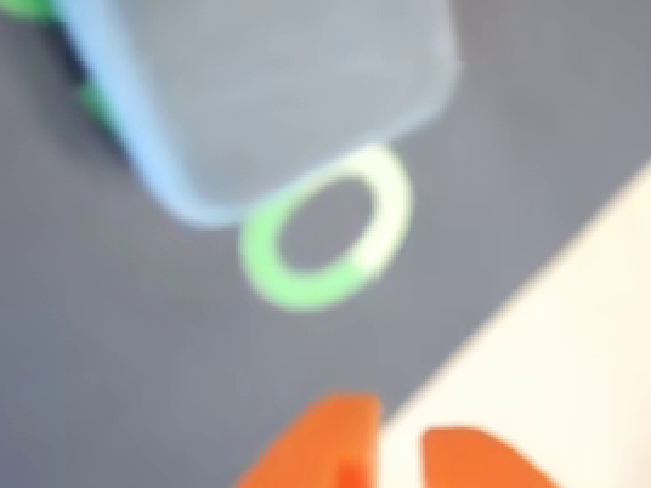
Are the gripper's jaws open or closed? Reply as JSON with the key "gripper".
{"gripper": "open"}
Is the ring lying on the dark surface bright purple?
No, the ring is pale green and whitish.
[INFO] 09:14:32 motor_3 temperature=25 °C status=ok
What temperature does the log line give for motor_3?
25 °C
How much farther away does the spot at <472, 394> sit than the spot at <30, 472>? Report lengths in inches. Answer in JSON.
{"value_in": 2.0}
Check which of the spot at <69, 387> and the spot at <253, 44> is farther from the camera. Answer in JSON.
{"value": "spot at <69, 387>"}
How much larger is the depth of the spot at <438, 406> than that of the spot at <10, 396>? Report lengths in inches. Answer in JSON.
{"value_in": 2.2}
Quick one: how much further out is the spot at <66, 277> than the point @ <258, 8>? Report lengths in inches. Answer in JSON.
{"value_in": 1.2}
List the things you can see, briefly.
Greyish-blue rounded object, green ring, other green bits, orange gripper jaws, grey surface, cream area
